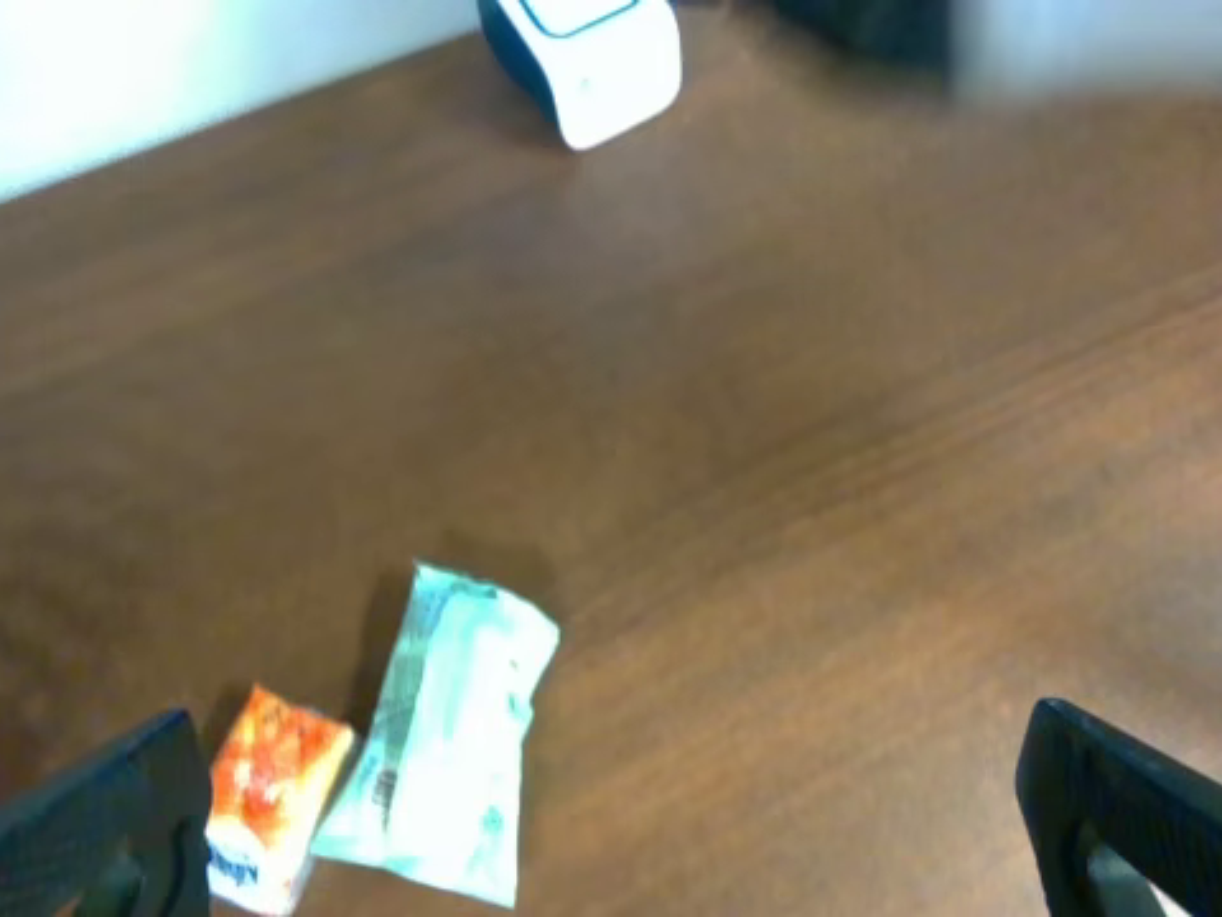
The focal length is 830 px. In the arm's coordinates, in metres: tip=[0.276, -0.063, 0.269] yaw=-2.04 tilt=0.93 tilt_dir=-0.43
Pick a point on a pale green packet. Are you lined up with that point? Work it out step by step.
Pale green packet: pixel (421, 824)
Where the gripper would land if it went straight down: (640, 846)
Offset right in the picture ≈ -0.085 m
Offset up in the picture ≈ 0.006 m
Picture right, in the arm's axes = (cos(yaw), sin(yaw)) = (cos(-2.04), sin(-2.04)) = (-0.452, -0.892)
Picture up, in the arm's axes = (-sin(yaw), cos(yaw)) = (0.892, -0.452)
Move = offset right * picture right + offset up * picture up = -0.085 * (-0.452, -0.892) + 0.006 * (0.892, -0.452) = (0.044, 0.073) m
Goal = tip + move = (0.276, -0.063) + (0.044, 0.073) = (0.320, 0.010) m
Distance to move = sqrt(0.044^2 + 0.073^2) = 0.085 m
Lined up (within 0.02 m)? 0.085 >= 0.02, so no
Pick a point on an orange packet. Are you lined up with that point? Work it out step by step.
Orange packet: pixel (278, 760)
Where the gripper would land if it went straight down: (640, 846)
Offset right in the picture ≈ -0.146 m
Offset up in the picture ≈ 0.028 m
Picture right, in the arm's axes = (cos(yaw), sin(yaw)) = (cos(-2.04), sin(-2.04)) = (-0.452, -0.892)
Picture up, in the arm's axes = (-sin(yaw), cos(yaw)) = (0.892, -0.452)
Move = offset right * picture right + offset up * picture up = -0.146 * (-0.452, -0.892) + 0.028 * (0.892, -0.452) = (0.091, 0.118) m
Goal = tip + move = (0.276, -0.063) + (0.091, 0.118) = (0.367, 0.055) m
Distance to move = sqrt(0.091^2 + 0.118^2) = 0.149 m
Lined up (within 0.02 m)? 0.149 >= 0.02, so no
